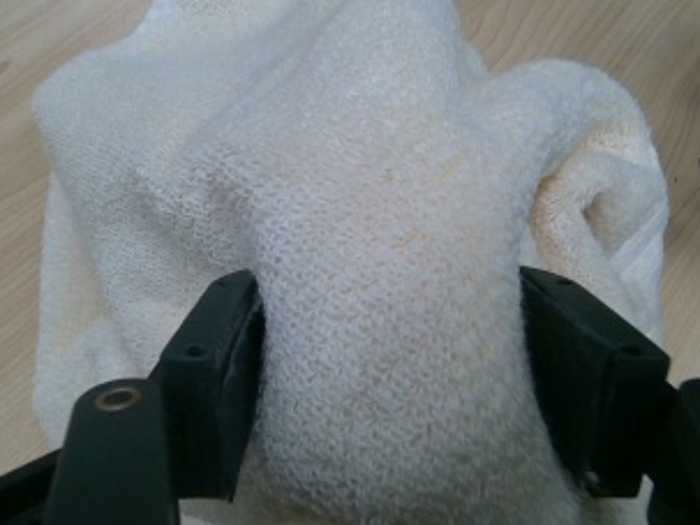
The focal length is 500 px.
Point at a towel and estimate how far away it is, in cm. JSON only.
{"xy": [292, 139], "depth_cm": 9.8}
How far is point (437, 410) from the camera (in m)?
0.081
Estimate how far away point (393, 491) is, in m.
0.080
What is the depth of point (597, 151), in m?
0.130
